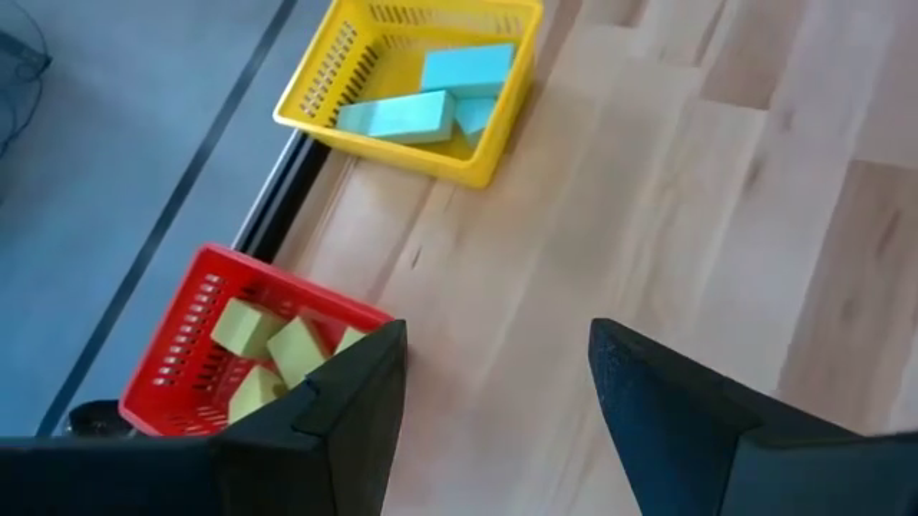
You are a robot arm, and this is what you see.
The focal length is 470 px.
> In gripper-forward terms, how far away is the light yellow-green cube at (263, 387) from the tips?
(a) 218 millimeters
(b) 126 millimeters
b
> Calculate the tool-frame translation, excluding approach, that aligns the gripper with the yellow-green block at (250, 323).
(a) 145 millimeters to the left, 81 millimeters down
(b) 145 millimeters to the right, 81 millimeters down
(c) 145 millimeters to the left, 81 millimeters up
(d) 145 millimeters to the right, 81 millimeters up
a
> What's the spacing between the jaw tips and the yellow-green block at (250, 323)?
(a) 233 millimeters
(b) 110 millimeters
a
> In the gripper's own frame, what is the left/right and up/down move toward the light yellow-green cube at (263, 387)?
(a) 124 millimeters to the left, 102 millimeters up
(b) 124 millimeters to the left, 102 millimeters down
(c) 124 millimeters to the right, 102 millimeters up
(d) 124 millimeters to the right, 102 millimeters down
b
